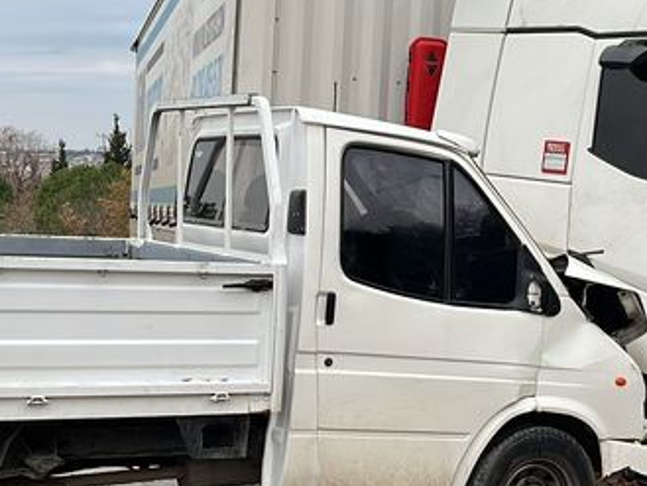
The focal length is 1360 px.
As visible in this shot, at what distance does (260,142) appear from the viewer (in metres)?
6.81

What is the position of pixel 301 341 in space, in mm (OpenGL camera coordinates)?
(-93, -446, -6243)

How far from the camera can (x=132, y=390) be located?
6002 mm

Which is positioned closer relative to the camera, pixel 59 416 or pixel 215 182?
pixel 59 416

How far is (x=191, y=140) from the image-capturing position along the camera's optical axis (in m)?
7.88

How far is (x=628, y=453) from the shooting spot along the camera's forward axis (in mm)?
6922

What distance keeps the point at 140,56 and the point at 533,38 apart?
10.2 m

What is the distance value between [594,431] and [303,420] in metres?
1.58

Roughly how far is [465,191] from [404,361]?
89 centimetres

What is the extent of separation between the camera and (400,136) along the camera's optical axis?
647cm

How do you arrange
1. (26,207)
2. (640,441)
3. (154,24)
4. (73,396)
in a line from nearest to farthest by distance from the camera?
(73,396), (640,441), (154,24), (26,207)

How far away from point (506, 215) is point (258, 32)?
2.34 metres

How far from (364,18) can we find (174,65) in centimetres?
397

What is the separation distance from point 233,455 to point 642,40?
3269 mm

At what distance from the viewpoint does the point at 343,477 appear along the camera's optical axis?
251 inches

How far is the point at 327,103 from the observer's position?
332 inches

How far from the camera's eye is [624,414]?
691cm

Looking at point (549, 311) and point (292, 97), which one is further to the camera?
point (292, 97)

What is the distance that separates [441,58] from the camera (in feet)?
28.3

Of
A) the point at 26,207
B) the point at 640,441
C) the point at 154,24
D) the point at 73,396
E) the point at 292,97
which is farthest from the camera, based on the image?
the point at 26,207

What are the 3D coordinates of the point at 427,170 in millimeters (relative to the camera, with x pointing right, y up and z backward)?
(501, 351, -6544)

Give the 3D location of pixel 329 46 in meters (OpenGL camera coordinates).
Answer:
(0.04, 1.21, -8.42)

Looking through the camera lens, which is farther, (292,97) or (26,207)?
(26,207)
